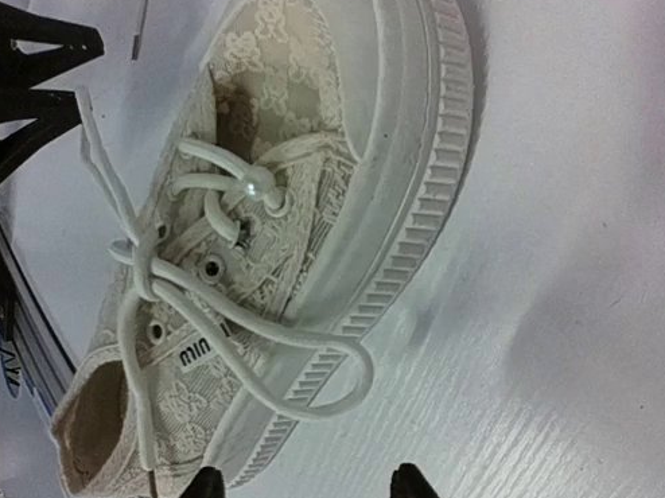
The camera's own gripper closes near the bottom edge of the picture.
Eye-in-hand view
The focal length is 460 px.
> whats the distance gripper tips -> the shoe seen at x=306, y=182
about 7.7 centimeters
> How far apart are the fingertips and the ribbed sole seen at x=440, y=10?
about 12.8 centimeters
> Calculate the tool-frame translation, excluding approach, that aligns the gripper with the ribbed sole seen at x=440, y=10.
3.6 centimeters right and 9.7 centimeters up
